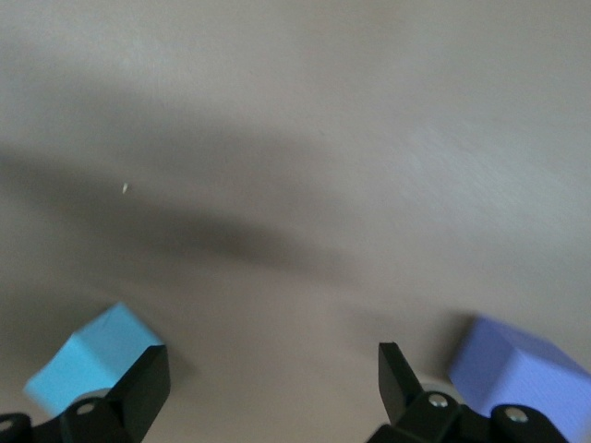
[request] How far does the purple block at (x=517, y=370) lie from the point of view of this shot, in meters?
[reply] 0.224 metres
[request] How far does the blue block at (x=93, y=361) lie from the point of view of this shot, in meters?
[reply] 0.247 metres
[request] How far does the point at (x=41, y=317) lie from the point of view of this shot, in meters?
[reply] 0.312 metres
